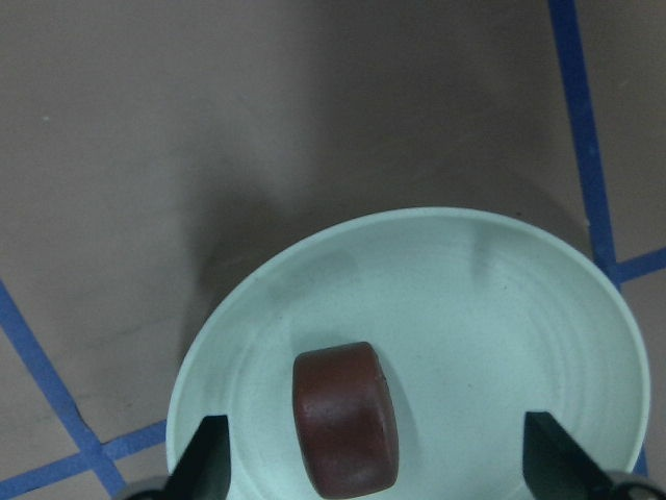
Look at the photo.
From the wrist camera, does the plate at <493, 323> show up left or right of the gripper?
Right
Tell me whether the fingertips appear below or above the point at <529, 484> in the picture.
Above
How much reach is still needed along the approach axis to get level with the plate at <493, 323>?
53 millimetres
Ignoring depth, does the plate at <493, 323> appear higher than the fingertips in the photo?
Yes
